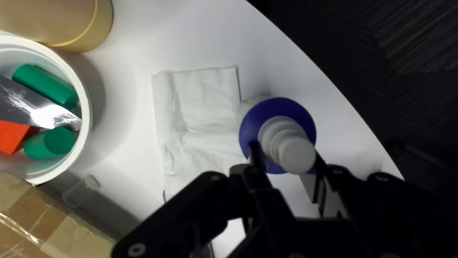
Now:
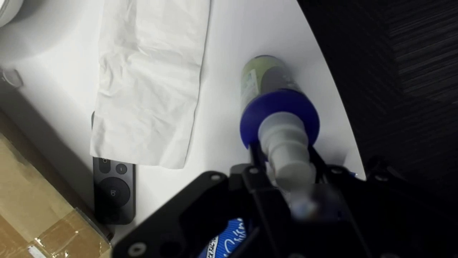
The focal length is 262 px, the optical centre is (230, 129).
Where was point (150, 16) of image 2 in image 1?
[191, 100]
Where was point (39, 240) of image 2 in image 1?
out of view
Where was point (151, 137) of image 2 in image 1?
hidden
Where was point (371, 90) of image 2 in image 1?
[367, 80]
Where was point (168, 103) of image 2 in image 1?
[223, 166]
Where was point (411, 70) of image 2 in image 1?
[397, 51]
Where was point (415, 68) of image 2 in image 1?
[400, 49]
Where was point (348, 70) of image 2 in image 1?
[340, 68]
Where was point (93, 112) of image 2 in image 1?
[164, 191]
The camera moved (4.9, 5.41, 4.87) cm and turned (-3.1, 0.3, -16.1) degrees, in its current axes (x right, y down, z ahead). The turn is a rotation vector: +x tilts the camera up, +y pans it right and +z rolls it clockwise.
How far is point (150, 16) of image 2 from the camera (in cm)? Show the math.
Match in image 1: (191, 100)
Lens distortion: small
Corrected for the turn = (191, 100) rotated by (3.1, -0.3, 16.1) degrees = (201, 76)
Parallax in y = 76 - 16 = 60 px
Pixels from centre = 76 - 129 = -53 px
Depth = (focal length * move down - pixels from centre * move ahead) / parallax = (262 * 5.41 - (-53) * 4.87) / 60 = (1417.42 - (-258.11)) / 60 = 1675.53 / 60 = 27.9 cm
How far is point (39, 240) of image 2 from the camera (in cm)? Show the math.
Match in image 1: out of view, so can't triangulate
Depth ≈ 24.6 cm
